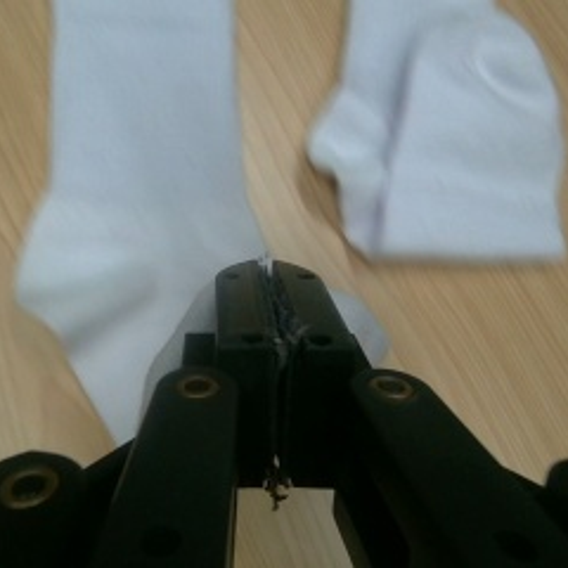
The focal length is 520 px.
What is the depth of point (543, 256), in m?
0.209
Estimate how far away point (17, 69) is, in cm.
19.4
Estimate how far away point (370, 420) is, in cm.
6.6
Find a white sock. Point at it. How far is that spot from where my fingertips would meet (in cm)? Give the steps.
Where the fingertips would meet: pixel (252, 313), depth: about 11.2 cm
White sock: pixel (434, 143), depth: about 19.8 cm
Ahead = object depth - fingertip depth = 19.8 - 11.2 = 8.6 cm
Right of the fingertips: about 7.7 cm
Down from the fingertips: about -6.1 cm
Total distance = sqrt(ahead^2 + right^2 + down^2) = sqrt(8.6^2 + 7.7^2 + (-6.1)^2) = 13.1 cm
